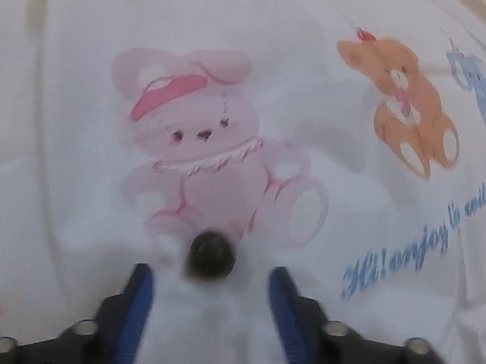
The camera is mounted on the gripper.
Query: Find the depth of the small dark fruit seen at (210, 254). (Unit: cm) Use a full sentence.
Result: From the viewpoint of this photo, the small dark fruit seen at (210, 254) is 14.4 cm away.
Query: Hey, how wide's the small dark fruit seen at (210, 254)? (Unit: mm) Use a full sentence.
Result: The true width of the small dark fruit seen at (210, 254) is 24 mm.
